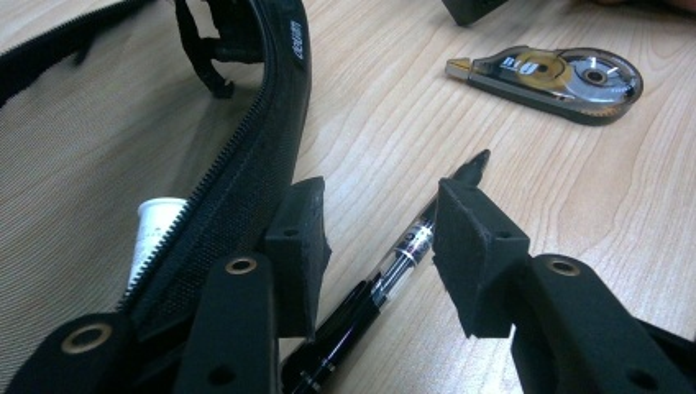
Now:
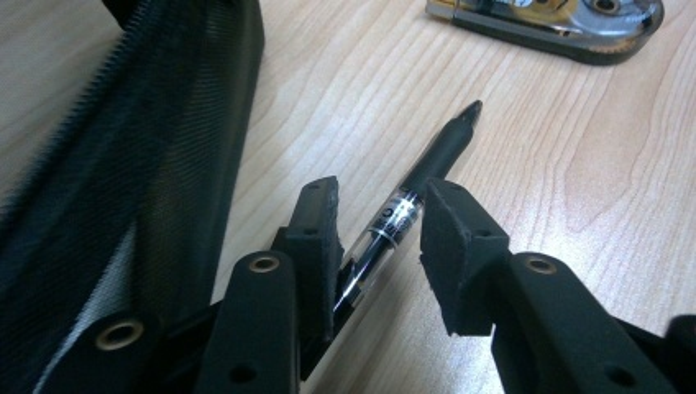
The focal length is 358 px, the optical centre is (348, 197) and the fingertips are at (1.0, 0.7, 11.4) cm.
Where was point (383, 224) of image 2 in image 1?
[406, 245]
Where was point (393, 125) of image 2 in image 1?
[414, 165]
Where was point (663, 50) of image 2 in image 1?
[645, 115]
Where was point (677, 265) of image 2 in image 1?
[650, 296]
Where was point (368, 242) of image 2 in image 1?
[393, 260]
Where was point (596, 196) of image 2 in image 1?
[584, 234]
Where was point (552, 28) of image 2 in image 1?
[550, 93]
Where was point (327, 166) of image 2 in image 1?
[359, 196]
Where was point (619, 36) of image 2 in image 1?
[606, 103]
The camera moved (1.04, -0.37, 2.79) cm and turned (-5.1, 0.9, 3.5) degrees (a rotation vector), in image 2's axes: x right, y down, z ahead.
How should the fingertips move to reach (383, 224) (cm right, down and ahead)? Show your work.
In image 1: (406, 245)
Lens distortion: small
Without the rotation = (406, 245) rotated by (5.1, -0.9, -3.5) degrees = (402, 209)
Shift in x = 402 - 383 = 19 px
Pixels from centre = 402 - 348 = 54 px
Depth = (focal length * move right - pixels from centre * move ahead) / shift = (358 * 1.04 - 54 * 2.79) / 19 = (372.32 - 150.66) / 19 = 221.66 / 19 = 11.7 cm
Right of the camera = (x - centre x) * depth / focal length = (383 - 348) * 11.7 / 358 = 1.1 cm
Down from the camera = (y - centre y) * depth / focal length = (224 - 197) * 11.7 / 358 = 0.9 cm
From the fingertips = (right, down, depth) - fingertips = (1.1, 0.9, 11.7) - (1.0, 0.7, 11.4) = (0.1, 0.2, 0.3) cm
Between the fingers? yes
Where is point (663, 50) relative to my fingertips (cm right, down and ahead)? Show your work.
In image 1: (645, 115)
Lens distortion: small
Without the rotation = (645, 115) rotated by (5.1, -0.9, -3.5) degrees = (637, 64)
Shift in x = 637 - 663 = -26 px
Pixels from centre = 637 - 348 = 289 px
Depth = (focal length * move right - pixels from centre * move ahead) / shift = (358 * 1.04 - 289 * 2.79) / (-26) = (372.32 - 806.31) / (-26) = -433.99 / (-26) = 16.7 cm
Right of the camera: about 14.9 cm
Down from the camera: about -7.0 cm
From the fingertips = (right, down, depth) - fingertips = (14.9, -7.0, 16.7) - (1.0, 0.7, 11.4) = (13.9, -7.7, 5.3) cm
Between the fingers? no
